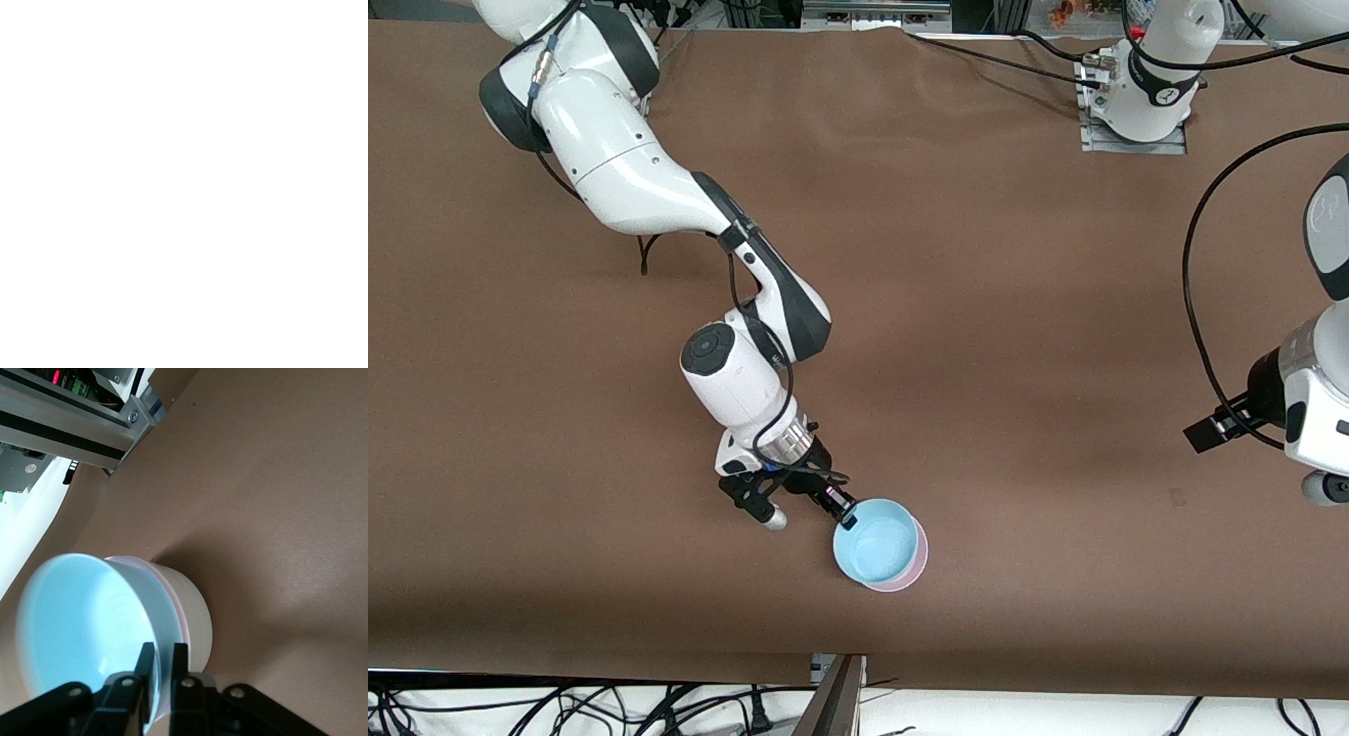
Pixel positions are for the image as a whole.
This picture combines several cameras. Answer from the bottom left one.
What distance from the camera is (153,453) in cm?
27.2

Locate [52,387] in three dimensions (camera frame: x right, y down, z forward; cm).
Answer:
(-10.1, -12.6, 22.6)

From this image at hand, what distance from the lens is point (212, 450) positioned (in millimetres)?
233

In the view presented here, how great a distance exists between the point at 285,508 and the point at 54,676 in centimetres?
19.4

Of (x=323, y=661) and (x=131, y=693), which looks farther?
(x=323, y=661)

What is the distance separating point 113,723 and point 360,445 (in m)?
0.19

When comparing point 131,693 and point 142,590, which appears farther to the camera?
point 142,590

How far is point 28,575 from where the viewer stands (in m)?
0.43

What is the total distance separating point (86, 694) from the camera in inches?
4.30

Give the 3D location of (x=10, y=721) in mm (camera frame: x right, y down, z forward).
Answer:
(-56, 54, 94)

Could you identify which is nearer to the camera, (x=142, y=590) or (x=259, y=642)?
(x=142, y=590)

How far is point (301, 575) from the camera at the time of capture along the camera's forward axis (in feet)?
0.63

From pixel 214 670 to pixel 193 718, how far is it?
0.485 ft

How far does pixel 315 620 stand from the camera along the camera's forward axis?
185 mm

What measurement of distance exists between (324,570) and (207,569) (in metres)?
0.09

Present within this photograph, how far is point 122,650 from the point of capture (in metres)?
0.21

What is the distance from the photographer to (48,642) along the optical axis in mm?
205
